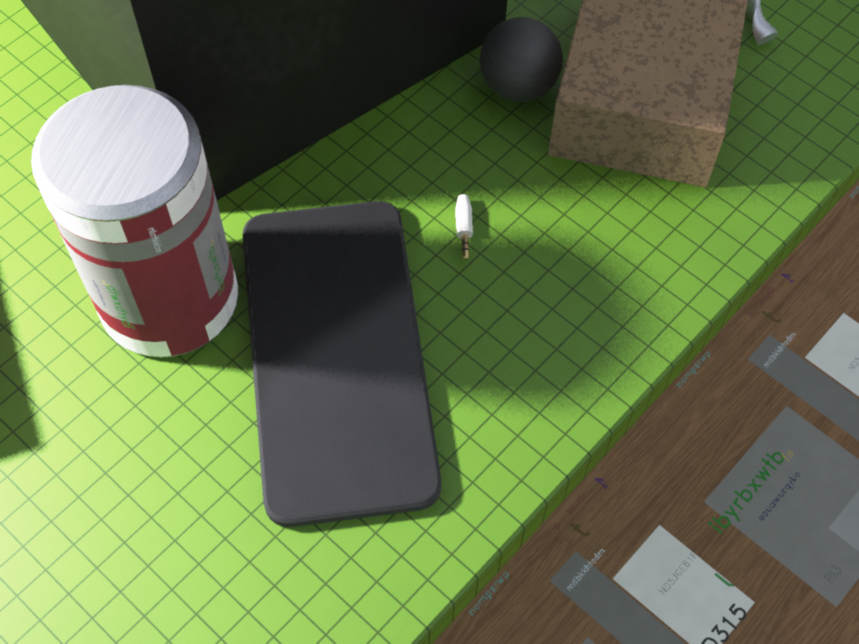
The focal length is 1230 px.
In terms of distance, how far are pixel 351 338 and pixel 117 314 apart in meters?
0.106

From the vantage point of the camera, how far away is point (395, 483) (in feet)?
1.749

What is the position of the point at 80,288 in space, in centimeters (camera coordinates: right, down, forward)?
(-16.8, -1.6, 58.9)

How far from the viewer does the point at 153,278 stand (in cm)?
50.8

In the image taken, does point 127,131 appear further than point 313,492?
No

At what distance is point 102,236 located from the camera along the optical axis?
47.8 centimetres

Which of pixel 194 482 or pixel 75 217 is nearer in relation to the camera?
pixel 75 217

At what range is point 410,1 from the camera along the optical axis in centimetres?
59.5

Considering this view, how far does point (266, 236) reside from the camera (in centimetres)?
59.4

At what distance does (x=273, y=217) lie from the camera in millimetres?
600

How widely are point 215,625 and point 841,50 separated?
443 mm

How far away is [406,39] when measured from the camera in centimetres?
61.7

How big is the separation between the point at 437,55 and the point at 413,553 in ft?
0.877

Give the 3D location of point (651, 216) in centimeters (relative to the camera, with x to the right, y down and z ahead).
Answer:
(11.1, -5.3, 61.1)

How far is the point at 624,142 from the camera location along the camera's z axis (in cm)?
60.5

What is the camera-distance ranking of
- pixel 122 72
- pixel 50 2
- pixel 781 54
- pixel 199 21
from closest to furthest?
pixel 199 21 → pixel 122 72 → pixel 50 2 → pixel 781 54

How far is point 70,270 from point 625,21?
0.985 ft
